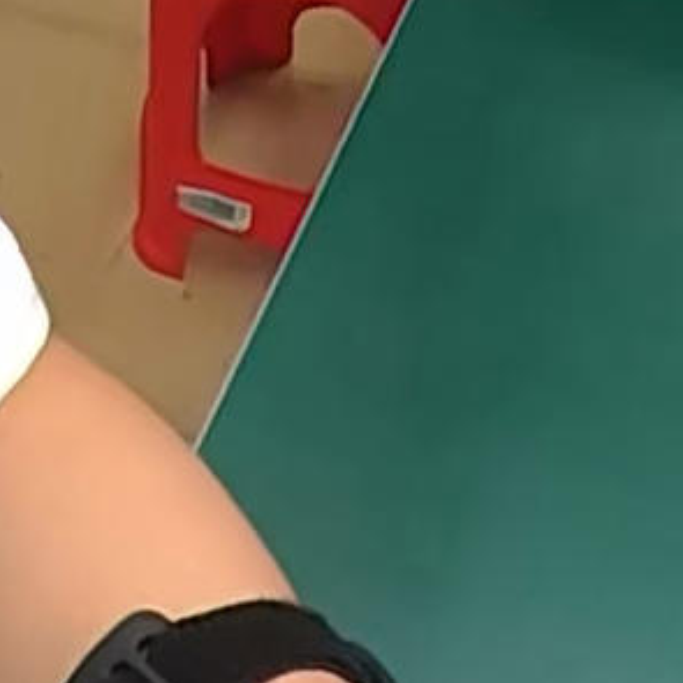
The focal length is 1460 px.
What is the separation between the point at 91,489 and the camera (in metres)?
0.32

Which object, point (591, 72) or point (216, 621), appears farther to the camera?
point (591, 72)

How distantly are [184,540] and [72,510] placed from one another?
25 millimetres

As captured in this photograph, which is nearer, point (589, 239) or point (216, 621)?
point (216, 621)

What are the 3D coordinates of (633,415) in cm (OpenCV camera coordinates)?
(8.3, 2.1, 41.2)

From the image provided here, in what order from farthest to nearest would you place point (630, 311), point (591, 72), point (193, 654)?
1. point (591, 72)
2. point (630, 311)
3. point (193, 654)

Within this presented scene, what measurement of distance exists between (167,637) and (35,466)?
0.225ft

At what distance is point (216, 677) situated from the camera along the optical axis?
0.861 ft

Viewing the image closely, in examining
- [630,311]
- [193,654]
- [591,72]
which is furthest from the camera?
[591,72]

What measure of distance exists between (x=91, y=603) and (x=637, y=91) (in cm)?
28.4

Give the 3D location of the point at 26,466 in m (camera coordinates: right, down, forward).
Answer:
(-0.069, 0.027, 0.322)

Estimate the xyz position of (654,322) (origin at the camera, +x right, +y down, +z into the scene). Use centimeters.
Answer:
(9.2, -0.5, 42.7)

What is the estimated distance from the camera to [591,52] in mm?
518

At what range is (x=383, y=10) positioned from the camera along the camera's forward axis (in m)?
1.15

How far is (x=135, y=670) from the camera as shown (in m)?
0.27

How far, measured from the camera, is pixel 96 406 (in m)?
0.33

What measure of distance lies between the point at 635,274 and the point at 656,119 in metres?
0.07

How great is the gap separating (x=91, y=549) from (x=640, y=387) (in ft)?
0.57

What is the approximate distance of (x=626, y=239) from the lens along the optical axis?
1.482 feet

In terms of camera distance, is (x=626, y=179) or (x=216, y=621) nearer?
(x=216, y=621)

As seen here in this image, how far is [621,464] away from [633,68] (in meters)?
0.17

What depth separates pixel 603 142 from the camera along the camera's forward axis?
1.588 ft

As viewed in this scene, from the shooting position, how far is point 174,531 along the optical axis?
319 mm
